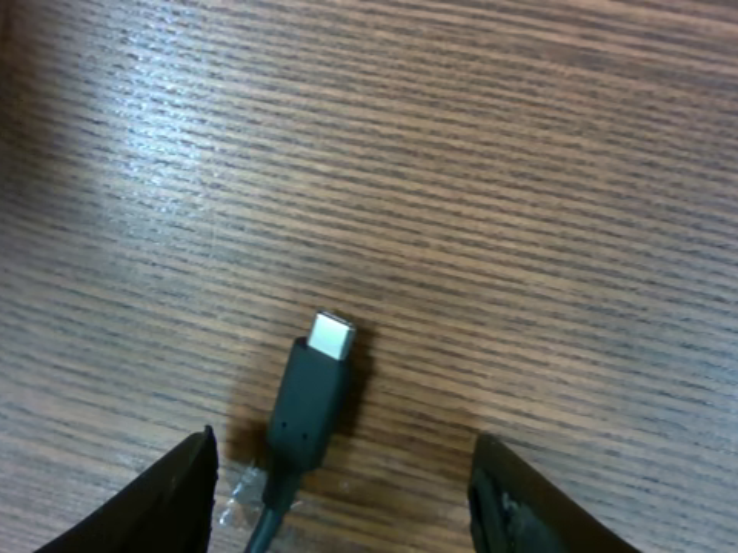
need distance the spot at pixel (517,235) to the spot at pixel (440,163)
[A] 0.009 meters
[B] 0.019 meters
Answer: B
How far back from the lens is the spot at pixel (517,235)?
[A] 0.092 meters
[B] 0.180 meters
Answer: A
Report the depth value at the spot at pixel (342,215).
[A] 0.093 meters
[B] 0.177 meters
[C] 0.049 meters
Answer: A
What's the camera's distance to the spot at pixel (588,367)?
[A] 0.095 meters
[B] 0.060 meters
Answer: A
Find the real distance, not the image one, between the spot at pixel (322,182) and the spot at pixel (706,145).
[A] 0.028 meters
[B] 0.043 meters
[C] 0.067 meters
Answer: C
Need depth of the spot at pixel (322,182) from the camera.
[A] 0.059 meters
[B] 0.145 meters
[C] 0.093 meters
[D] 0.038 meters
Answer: C
